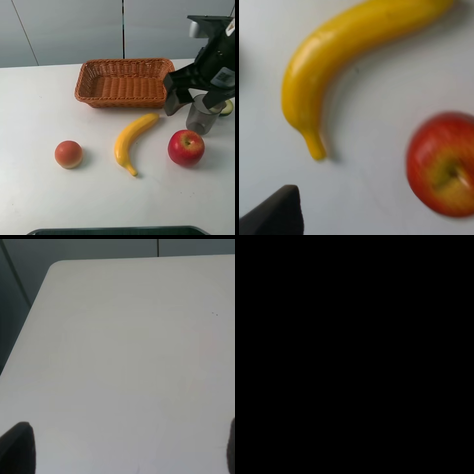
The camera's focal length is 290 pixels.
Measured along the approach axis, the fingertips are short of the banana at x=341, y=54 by 17cm.
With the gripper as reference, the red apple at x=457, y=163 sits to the right.
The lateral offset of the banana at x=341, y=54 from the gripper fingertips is 5cm left.
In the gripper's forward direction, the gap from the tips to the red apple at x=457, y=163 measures 9cm.
